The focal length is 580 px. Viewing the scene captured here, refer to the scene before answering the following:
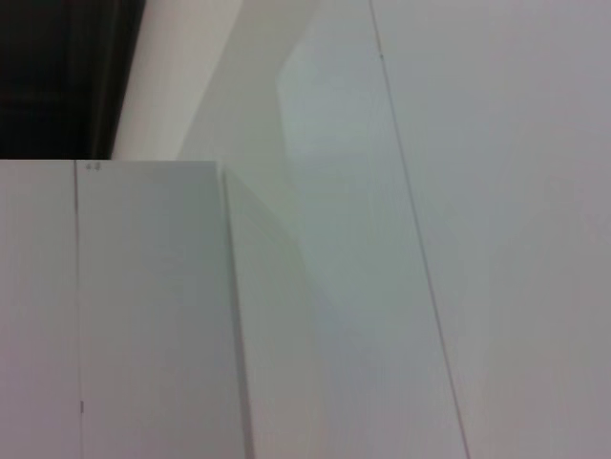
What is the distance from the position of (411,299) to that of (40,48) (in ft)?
14.69

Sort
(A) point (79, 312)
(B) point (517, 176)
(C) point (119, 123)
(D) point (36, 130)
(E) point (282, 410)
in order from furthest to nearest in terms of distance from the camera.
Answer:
(D) point (36, 130), (C) point (119, 123), (A) point (79, 312), (E) point (282, 410), (B) point (517, 176)

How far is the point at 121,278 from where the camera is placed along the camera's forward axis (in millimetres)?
1490

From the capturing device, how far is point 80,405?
53.90 inches

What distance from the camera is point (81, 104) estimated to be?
4.74 m

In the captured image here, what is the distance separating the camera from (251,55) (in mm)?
1377

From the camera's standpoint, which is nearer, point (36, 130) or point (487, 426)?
point (487, 426)

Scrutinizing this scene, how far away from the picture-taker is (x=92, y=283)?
57.84 inches

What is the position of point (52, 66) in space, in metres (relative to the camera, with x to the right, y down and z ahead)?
(-1.998, -1.272, 4.502)

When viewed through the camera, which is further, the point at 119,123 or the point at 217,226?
the point at 119,123

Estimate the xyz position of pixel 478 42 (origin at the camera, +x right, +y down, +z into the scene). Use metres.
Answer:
(0.186, -0.211, 0.652)

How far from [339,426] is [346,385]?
7.7 centimetres

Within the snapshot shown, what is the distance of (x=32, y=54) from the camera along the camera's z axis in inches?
174.60

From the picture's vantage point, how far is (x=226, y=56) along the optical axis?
1577mm

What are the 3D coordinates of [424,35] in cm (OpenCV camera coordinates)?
(14.3, -25.0, 74.3)

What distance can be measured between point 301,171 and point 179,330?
0.61 m

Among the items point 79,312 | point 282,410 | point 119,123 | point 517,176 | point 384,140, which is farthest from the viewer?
point 119,123

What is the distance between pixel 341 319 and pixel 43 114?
4589mm

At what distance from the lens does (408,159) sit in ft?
2.55

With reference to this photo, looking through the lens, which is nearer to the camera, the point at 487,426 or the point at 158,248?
the point at 487,426

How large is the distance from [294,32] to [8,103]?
4.40 m

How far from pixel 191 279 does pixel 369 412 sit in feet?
2.56

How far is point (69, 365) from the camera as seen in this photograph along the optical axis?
1.39 m
